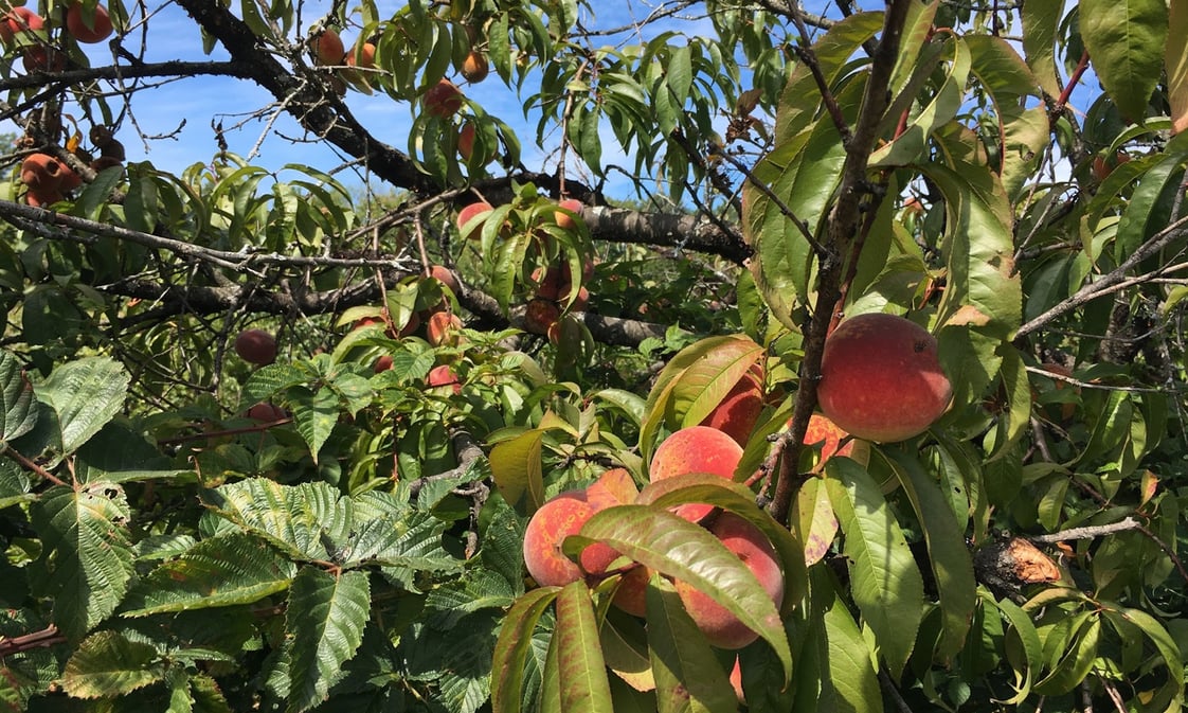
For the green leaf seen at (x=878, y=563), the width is 1.2 in.
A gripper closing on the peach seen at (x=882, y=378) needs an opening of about 2.6 in.
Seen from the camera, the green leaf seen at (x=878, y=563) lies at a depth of 17.3 in.
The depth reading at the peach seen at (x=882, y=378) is 17.5 in.
